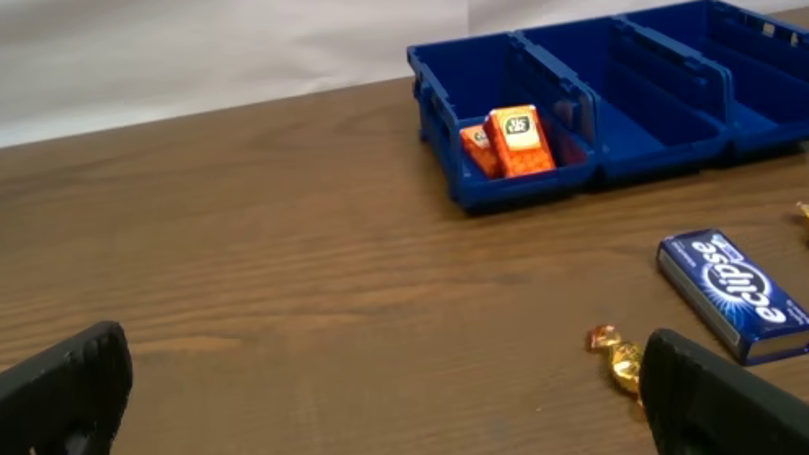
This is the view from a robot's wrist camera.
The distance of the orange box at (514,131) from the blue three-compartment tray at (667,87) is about 14cm.
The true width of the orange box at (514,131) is 4cm.
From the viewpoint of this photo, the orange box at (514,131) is 39cm away.
